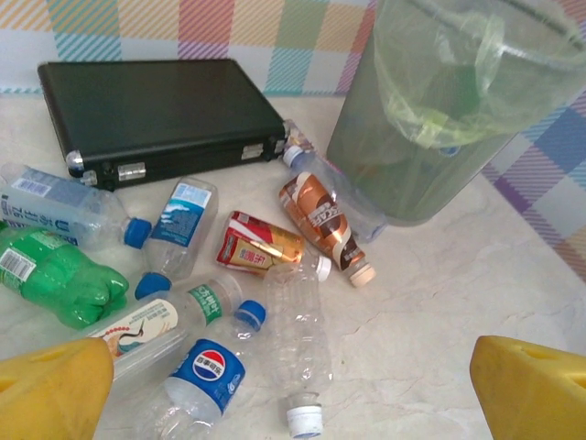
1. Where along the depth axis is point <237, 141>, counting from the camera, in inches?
19.4 in.
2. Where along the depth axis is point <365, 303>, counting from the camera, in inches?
17.7 in.
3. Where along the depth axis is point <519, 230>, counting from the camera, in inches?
25.2 in.
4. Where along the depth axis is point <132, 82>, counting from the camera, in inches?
19.7 in.
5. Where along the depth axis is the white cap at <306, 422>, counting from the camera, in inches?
11.9 in.
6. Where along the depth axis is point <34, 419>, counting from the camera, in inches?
2.6 in.
